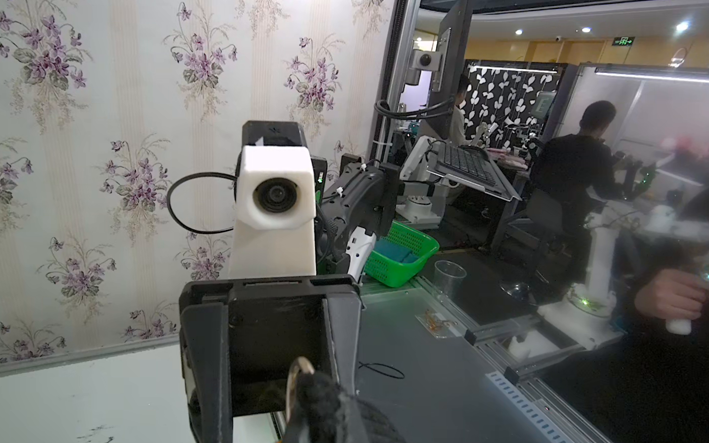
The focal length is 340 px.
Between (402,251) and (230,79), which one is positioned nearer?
(230,79)

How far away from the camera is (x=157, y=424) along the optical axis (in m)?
0.519

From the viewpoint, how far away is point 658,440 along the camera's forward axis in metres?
0.719

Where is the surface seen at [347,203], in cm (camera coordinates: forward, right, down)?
(43.1, -1.0, -2.2)

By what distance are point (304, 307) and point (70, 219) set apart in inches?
25.18

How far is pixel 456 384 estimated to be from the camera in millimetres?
733

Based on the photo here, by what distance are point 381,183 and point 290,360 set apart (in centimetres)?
35.0

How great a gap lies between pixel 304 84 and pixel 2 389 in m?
0.731

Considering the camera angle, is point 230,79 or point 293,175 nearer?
point 293,175

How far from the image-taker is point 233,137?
2.220ft

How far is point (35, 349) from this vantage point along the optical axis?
62.8 centimetres

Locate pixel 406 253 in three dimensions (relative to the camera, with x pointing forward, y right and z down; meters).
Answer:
(1.157, 0.168, 0.100)

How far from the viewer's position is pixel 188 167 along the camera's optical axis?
2.149 ft

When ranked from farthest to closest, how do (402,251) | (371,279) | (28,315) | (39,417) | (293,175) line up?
(402,251) > (371,279) > (28,315) > (39,417) > (293,175)

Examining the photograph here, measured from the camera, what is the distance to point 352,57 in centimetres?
72.9

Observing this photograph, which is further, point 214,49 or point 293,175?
point 214,49

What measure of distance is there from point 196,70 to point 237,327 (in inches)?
22.77

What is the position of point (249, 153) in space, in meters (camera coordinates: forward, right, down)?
(0.153, -0.049, -0.029)

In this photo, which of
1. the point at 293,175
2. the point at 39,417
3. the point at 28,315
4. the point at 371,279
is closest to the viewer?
the point at 293,175

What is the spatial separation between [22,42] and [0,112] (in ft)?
0.355

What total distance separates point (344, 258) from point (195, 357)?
237 mm

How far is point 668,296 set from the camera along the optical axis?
2.499ft

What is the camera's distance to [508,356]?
0.850 metres
